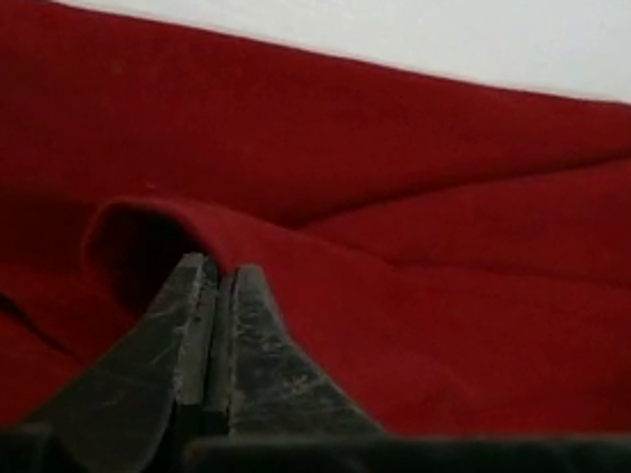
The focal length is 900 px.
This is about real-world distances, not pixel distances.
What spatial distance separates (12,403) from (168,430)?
0.182 m

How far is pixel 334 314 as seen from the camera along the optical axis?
30.2 centimetres

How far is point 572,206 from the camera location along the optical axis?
36.4 centimetres

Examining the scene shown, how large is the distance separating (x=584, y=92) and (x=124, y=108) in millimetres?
207

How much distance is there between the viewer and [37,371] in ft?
0.811

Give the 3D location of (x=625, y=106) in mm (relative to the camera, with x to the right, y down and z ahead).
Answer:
(131, -56, 386)

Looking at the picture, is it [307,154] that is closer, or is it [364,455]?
[364,455]

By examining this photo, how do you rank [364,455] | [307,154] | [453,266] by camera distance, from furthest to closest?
[453,266] → [307,154] → [364,455]

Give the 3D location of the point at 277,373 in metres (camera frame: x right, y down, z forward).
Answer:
(-0.004, 0.014, 0.096)

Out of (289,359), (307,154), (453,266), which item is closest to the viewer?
(289,359)

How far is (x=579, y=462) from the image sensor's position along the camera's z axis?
0.035 m

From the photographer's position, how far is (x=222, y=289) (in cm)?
12.9

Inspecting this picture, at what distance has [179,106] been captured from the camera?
26.7 cm

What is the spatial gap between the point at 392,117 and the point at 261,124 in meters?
0.053

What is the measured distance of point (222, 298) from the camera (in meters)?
0.124

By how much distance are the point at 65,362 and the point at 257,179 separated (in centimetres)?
8.3

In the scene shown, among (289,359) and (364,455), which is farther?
(289,359)

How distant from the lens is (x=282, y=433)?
7.9cm

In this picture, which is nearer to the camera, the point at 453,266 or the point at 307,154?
the point at 307,154

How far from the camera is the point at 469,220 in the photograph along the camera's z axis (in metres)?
0.333

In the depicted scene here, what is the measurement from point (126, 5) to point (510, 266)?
178 mm

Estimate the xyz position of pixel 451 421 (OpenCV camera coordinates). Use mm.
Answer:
(49, 67, 336)

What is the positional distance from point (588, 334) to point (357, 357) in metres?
0.120
